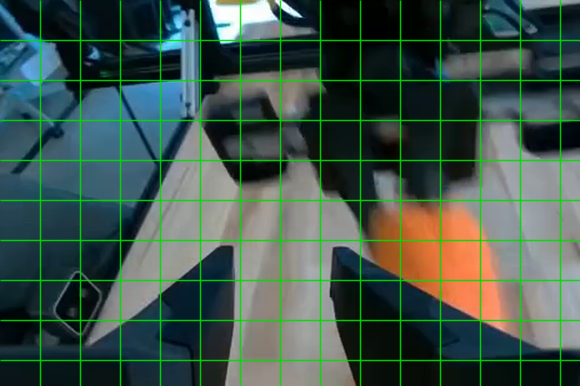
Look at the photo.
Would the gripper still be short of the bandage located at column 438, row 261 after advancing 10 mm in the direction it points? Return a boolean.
true
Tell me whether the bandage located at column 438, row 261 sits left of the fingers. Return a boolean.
false
